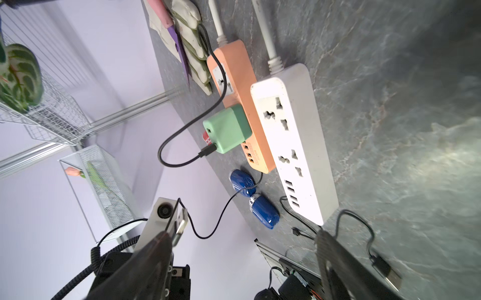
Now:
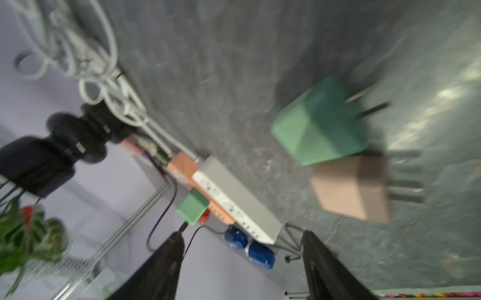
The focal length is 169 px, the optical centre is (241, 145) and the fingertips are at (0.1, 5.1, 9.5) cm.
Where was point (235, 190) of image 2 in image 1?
[314, 136]
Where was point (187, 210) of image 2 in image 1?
[222, 133]
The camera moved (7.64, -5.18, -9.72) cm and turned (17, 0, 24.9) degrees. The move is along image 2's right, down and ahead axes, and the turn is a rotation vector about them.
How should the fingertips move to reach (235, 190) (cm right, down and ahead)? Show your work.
In image 1: (314, 136)
Lens distortion: small
Corrected for the turn = (314, 136) rotated by (-17, 0, -24.9) degrees = (314, 155)
Parallax in x = 314 - 235 = 79 px
Pixels from centre = 314 - 241 = 73 px
Depth = (focal length * move right - pixels from centre * move ahead) / parallax = (169 * 7.64 - 73 * (-9.72)) / 79 = (1291.16 - (-709.56)) / 79 = 2000.72 / 79 = 25.3 cm
Right of the camera ~ -0.9 cm
Down from the camera ~ 6.2 cm
Offset = (right, down, depth) - fingertips = (-0.9, 6.2, 25.3) - (0.1, 5.1, 9.5) = (-1.0, 1.1, 15.8) cm
Between the fingers? no
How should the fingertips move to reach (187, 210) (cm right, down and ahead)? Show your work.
In image 1: (222, 133)
Lens distortion: small
Corrected for the turn = (222, 133) rotated by (-17, 0, -24.9) degrees = (229, 192)
Parallax in x = 229 - 187 = 42 px
Pixels from centre = 229 - 241 = -12 px
Depth = (focal length * move right - pixels from centre * move ahead) / parallax = (169 * 7.64 - (-12) * (-9.72)) / 42 = (1291.16 - 116.64) / 42 = 1174.52 / 42 = 28.0 cm
Right of the camera ~ -9.0 cm
Down from the camera ~ 10.1 cm
Offset = (right, down, depth) - fingertips = (-9.0, 10.1, 28.0) - (0.1, 5.1, 9.5) = (-9.1, 5.0, 18.5) cm
Between the fingers? no
